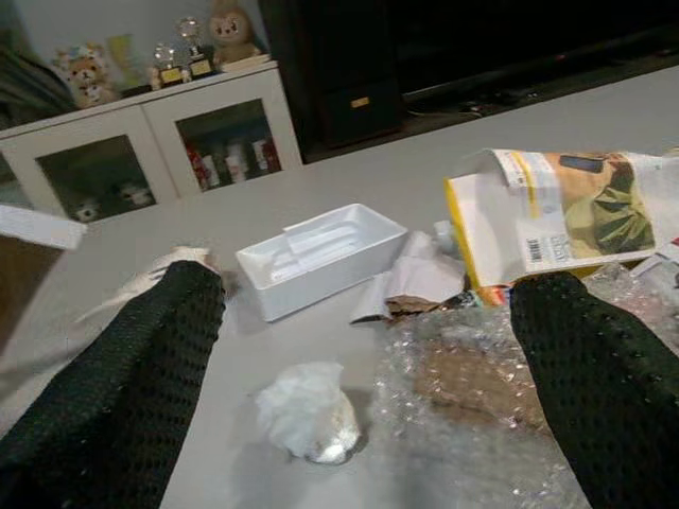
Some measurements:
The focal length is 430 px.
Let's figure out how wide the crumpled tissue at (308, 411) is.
0.050 meters.
